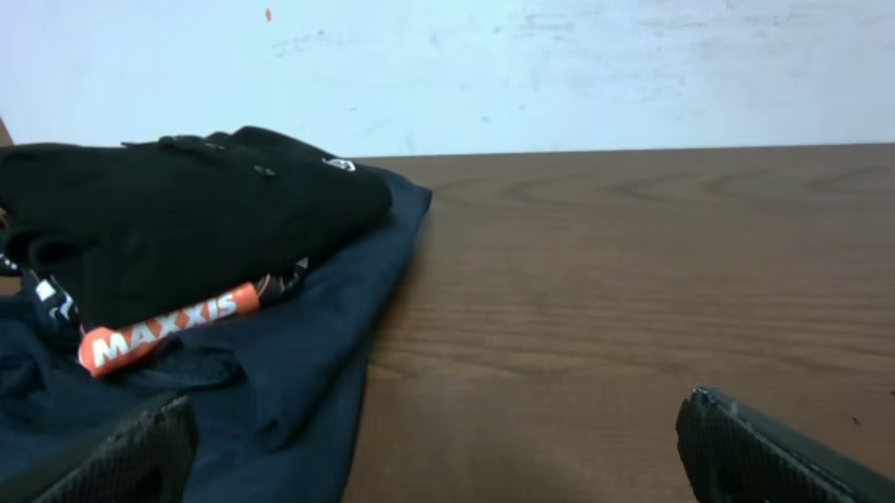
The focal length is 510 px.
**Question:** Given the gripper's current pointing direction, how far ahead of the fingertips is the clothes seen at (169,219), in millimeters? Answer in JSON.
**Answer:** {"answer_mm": 162}

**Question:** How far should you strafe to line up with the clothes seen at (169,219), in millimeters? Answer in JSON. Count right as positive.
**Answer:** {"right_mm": -135}

